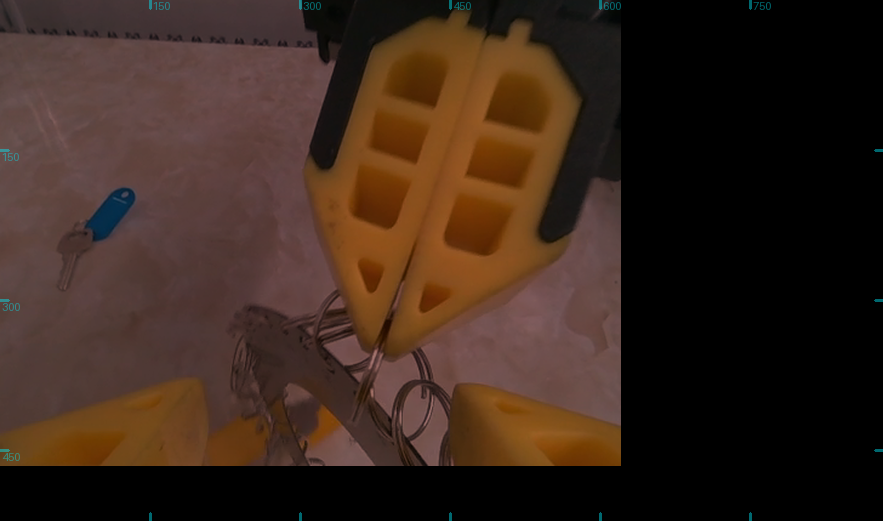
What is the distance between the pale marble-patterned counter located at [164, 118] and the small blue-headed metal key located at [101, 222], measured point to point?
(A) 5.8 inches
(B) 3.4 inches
A
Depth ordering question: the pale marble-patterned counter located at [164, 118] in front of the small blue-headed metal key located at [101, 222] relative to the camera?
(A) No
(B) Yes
A
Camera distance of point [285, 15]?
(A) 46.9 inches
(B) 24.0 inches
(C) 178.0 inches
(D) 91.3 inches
B
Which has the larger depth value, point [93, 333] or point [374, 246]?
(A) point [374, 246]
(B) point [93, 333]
B
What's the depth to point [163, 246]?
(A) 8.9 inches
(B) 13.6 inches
B
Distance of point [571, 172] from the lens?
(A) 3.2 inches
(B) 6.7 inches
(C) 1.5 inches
A
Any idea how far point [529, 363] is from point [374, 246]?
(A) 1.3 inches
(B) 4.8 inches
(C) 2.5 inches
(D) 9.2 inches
D
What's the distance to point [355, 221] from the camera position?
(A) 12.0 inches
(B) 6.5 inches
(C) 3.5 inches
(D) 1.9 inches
C
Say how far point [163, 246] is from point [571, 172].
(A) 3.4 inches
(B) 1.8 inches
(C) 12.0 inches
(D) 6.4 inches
C
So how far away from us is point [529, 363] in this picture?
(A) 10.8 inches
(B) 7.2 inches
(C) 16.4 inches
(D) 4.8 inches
A
